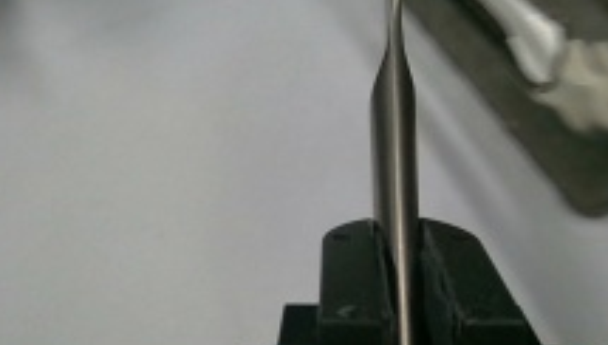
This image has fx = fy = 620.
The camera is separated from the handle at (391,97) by 142 millimeters.
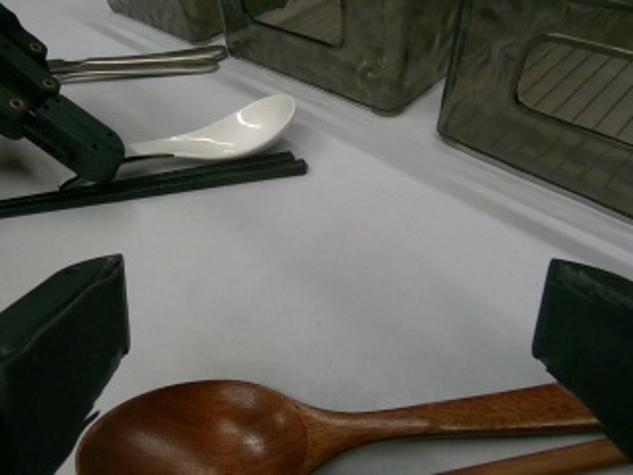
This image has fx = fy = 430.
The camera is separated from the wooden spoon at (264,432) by 126 millimeters.
